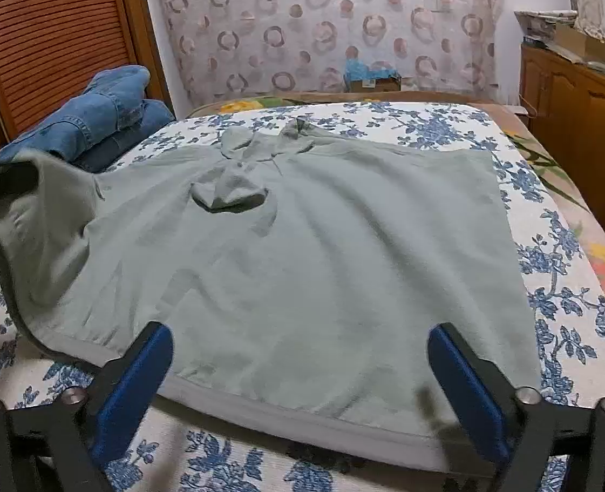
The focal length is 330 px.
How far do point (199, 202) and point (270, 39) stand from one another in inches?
79.85

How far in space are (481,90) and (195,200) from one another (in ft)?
6.880

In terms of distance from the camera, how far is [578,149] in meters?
1.131

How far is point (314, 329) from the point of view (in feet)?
0.412

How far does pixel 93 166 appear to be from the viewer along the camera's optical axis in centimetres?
36.2

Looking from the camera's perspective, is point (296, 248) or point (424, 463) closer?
point (424, 463)

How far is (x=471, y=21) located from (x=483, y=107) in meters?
0.829

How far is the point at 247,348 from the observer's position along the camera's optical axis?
120 millimetres

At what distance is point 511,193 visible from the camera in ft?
0.615

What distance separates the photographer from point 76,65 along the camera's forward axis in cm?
83.8

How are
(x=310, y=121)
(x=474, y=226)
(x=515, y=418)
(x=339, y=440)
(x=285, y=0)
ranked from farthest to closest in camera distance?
(x=285, y=0)
(x=310, y=121)
(x=474, y=226)
(x=339, y=440)
(x=515, y=418)

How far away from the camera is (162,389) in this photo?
106mm

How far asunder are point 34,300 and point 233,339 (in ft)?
0.390

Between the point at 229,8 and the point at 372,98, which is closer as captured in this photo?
the point at 372,98

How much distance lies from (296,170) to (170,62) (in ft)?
7.614

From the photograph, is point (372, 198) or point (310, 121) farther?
point (310, 121)

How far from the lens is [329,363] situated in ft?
0.367

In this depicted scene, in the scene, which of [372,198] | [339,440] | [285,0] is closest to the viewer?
[339,440]

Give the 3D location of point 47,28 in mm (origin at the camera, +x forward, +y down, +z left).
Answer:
(667, -682, 799)

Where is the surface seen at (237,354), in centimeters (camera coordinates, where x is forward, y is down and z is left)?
(11.7, 3.9, 2.4)

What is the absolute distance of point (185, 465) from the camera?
88mm

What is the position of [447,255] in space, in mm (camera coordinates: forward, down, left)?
(147, 5, -67)

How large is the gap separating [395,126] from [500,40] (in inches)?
77.05
